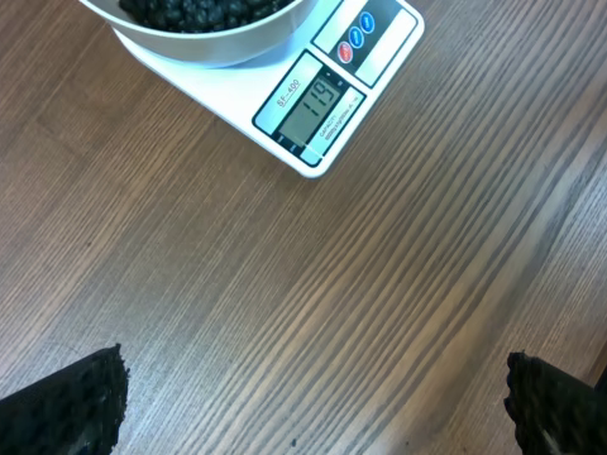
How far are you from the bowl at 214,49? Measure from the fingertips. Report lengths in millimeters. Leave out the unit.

186

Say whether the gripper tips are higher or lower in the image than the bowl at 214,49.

lower

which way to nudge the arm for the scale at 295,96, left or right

left

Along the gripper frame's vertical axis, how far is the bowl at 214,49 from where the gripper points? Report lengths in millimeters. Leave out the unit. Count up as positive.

62

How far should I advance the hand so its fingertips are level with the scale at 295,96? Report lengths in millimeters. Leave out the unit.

226

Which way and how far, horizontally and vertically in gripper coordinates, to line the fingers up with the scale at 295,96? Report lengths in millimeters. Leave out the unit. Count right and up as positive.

(-22, 29)

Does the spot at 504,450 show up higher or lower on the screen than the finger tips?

lower

